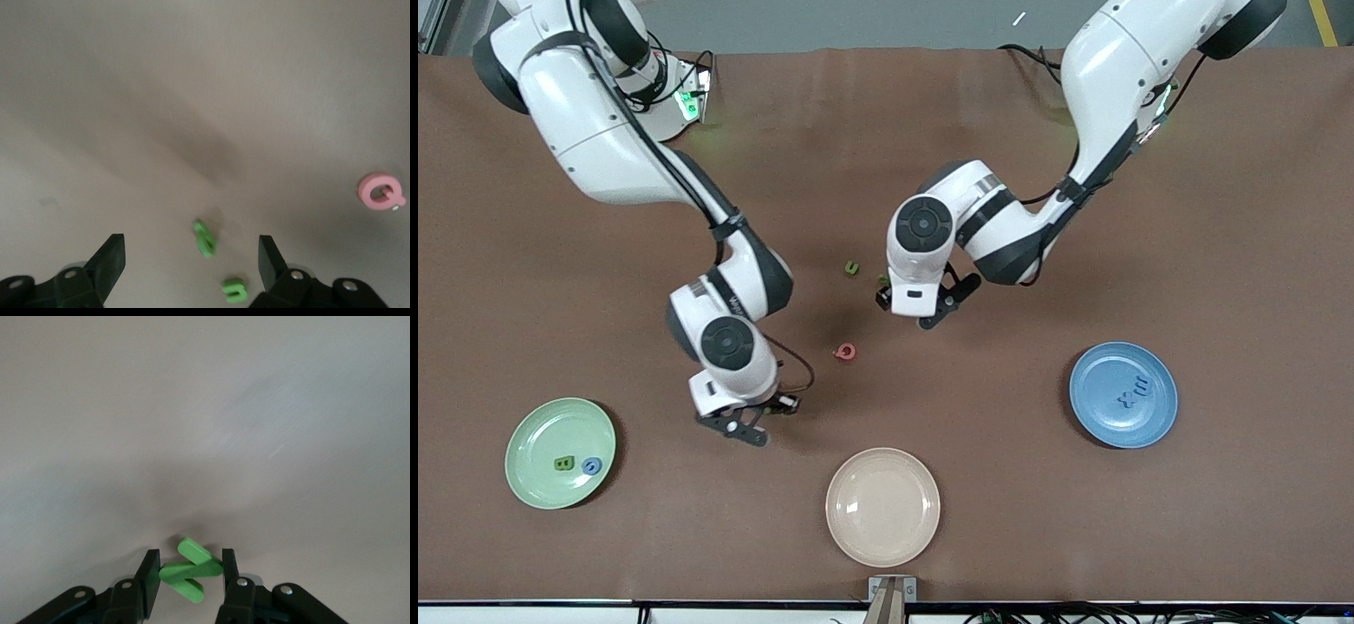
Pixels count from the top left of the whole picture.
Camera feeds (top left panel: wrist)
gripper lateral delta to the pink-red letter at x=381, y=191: 7 inches to the right
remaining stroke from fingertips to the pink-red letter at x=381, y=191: 2 inches
